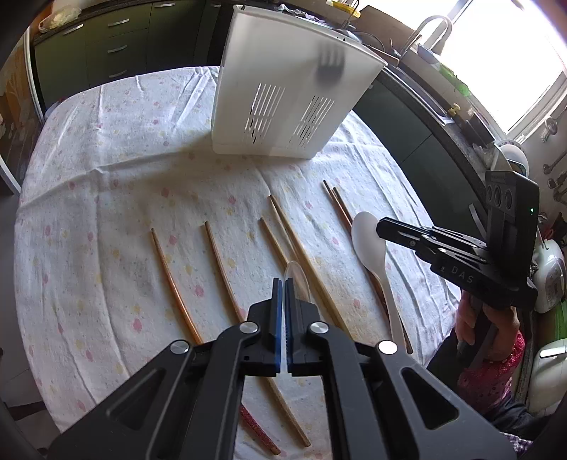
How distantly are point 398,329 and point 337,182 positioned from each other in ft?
0.649

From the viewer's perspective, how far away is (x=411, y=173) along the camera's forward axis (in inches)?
23.55

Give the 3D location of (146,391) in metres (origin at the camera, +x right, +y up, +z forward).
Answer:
(-0.042, -0.050, 0.044)

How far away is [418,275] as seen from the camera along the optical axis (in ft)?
0.837

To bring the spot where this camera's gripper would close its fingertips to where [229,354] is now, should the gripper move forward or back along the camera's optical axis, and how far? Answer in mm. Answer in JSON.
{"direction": "back", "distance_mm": 66}

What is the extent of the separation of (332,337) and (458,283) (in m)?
0.118

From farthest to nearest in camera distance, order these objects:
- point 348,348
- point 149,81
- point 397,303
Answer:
1. point 149,81
2. point 397,303
3. point 348,348

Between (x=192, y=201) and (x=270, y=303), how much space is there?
5.35 inches

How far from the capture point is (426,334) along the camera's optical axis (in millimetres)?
218

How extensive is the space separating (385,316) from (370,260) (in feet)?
0.259

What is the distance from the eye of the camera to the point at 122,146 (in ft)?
0.617

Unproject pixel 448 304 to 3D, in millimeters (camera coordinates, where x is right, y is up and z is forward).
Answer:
(267, -117, 259)

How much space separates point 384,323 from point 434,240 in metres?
0.108

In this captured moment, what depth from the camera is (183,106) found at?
24.4 centimetres

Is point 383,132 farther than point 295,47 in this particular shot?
Yes

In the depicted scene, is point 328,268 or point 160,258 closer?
point 160,258

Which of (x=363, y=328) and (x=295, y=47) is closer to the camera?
(x=295, y=47)

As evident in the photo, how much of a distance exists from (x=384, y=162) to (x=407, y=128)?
0.339 m

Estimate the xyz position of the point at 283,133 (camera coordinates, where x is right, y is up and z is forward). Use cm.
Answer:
(0.2, 10.6, 21.8)

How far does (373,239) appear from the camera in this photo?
0.194 meters

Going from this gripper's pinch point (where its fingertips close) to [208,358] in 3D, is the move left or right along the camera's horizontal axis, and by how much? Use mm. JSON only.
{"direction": "left", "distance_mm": 27}

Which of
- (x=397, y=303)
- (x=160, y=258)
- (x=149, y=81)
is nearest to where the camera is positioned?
(x=160, y=258)

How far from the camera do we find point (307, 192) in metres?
0.246

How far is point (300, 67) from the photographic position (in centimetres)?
14.2

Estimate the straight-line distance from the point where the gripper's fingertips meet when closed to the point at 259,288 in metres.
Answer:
0.055

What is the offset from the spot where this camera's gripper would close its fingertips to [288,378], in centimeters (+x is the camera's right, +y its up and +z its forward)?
(0.6, -8.8, 2.3)

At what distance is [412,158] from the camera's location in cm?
57.0
